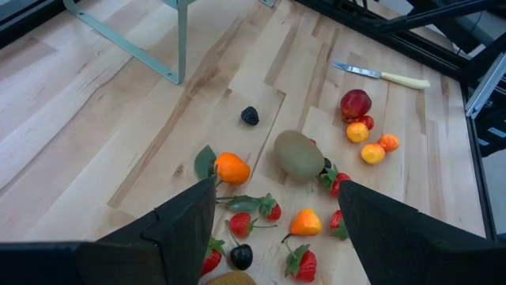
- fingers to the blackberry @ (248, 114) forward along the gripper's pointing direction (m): 0.25
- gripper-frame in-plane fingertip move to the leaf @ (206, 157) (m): left by 0.07; down by 0.07
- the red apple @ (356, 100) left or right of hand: right
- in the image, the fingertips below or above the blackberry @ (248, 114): below
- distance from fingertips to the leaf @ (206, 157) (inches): 9
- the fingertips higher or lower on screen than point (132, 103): lower
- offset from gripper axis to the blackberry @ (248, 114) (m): left by 0.02; down by 0.03
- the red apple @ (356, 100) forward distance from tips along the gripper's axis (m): 0.31
